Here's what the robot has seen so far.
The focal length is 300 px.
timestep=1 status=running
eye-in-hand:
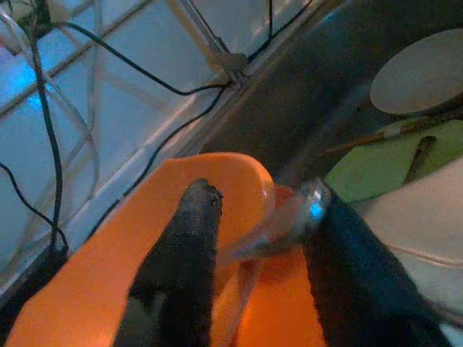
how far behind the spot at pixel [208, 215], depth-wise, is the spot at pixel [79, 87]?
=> 33.9 centimetres
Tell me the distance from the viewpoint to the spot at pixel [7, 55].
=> 40.1 centimetres
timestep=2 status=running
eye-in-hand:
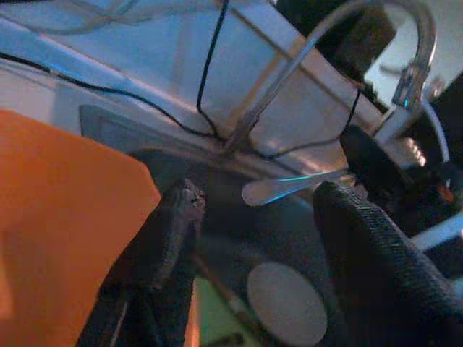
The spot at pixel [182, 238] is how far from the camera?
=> 7.0 centimetres
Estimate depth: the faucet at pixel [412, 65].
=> 32.2 centimetres
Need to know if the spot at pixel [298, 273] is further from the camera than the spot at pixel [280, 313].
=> Yes
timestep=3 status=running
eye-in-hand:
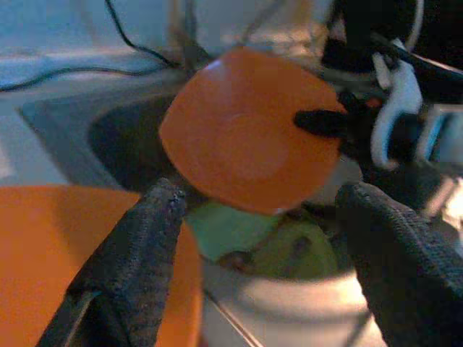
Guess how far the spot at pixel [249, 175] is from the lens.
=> 29.4 centimetres
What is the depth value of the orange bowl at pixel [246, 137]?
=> 32.7 centimetres
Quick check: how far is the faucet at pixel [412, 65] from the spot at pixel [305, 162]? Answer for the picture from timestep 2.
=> 40.8 centimetres
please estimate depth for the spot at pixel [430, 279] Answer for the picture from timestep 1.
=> 12.7 centimetres
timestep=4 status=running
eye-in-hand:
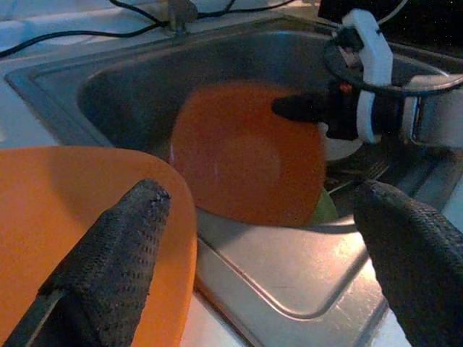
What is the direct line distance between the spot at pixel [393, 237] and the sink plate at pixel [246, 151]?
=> 23.4 centimetres
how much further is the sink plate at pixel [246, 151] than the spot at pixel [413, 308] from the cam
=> 23.4 centimetres
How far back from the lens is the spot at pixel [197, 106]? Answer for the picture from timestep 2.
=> 49.8 centimetres
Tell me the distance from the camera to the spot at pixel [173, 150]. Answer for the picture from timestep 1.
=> 48.3 centimetres
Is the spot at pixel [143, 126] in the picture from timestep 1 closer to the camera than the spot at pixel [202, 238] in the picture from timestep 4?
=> No
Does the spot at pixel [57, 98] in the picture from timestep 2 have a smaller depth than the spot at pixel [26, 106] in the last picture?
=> No
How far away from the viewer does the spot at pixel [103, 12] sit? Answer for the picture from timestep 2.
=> 35.4 centimetres
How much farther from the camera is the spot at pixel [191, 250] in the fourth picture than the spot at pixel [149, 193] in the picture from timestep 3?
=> 6.4 centimetres
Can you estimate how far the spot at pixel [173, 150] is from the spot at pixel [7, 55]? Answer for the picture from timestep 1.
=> 26.1 centimetres
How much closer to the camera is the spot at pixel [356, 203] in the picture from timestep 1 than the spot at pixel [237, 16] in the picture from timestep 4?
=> 38.9 centimetres
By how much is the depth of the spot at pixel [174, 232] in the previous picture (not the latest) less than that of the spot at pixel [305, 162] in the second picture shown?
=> 63.4 centimetres
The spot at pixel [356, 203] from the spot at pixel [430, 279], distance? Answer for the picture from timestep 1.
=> 6.4 centimetres
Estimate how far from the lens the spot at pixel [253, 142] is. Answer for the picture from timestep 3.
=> 32.1 centimetres
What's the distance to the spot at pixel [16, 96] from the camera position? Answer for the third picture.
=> 36.4 centimetres
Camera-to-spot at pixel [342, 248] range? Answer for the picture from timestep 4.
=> 18.1 centimetres
